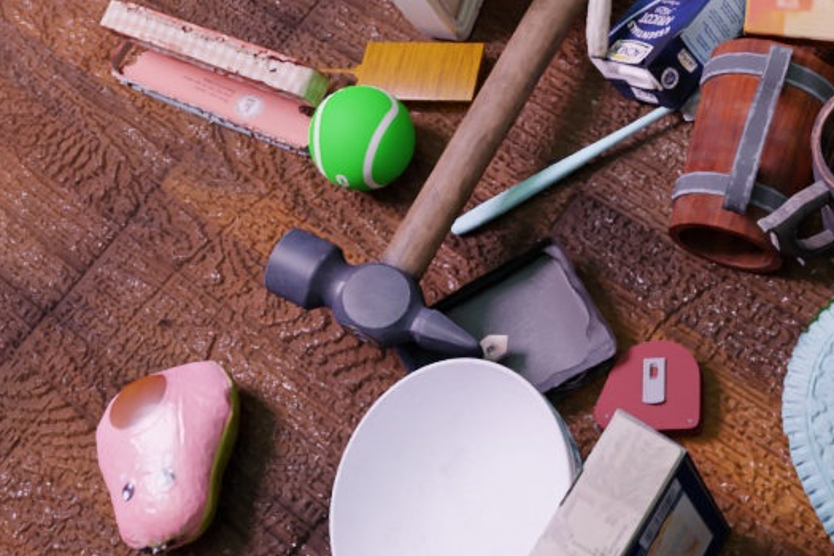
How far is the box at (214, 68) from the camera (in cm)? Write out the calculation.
Opposite edges: (102, 14), (325, 97)
Physical span across the line of sight ~ 15.8 cm
Span in pixels = sqrt((325 - 102)**2 + (97 - 14)**2) = 238 px
Focal length ~ 1460 px
Distance = focal length * physical span / span in pixels = 1460 * 15.8 / 238 = 96.9 cm
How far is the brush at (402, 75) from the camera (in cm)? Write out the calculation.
Opposite edges: (321, 70), (481, 70)
Physical span across the line of sight ~ 10.4 cm
Span in pixels = 481 - 321 = 160 px
Distance = focal length * physical span / span in pixels = 1460 * 10.4 / 160 = 94.9 cm
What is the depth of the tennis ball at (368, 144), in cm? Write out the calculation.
Opposite edges: (308, 138), (415, 138)
Physical span across the line of sight ~ 6.6 cm
Span in pixels = 415 - 308 = 107 px
Distance = focal length * physical span / span in pixels = 1460 * 6.6 / 107 = 90.1 cm
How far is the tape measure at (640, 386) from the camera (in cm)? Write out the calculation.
Opposite edges: (593, 408), (701, 408)
Physical span across the line of sight ~ 5.9 cm
Span in pixels = 701 - 593 = 108 px
Distance = focal length * physical span / span in pixels = 1460 * 5.9 / 108 = 79.8 cm
